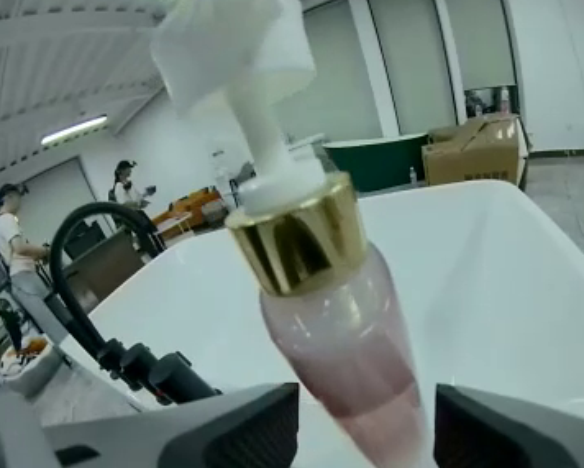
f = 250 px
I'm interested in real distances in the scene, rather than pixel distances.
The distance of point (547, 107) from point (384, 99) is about 2.13 meters.
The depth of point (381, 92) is 2.95 meters.
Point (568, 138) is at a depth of 1.81 meters.
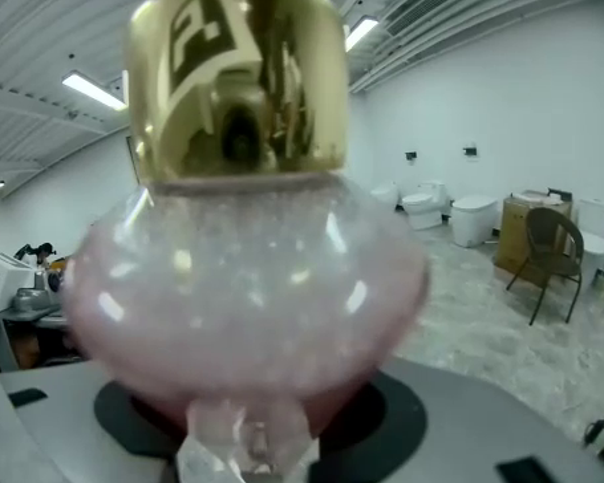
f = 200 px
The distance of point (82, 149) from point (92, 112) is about 1.21 meters.
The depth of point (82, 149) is 2.26 meters.
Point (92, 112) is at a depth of 1.71 meters.
